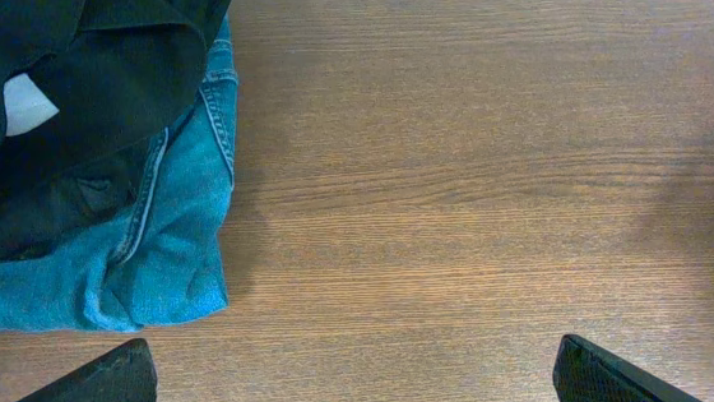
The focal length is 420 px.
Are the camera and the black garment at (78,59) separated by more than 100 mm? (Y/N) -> Y
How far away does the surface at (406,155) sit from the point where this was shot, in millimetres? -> 365 mm
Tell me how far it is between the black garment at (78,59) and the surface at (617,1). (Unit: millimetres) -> 492 mm
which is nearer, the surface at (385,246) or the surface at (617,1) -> the surface at (385,246)
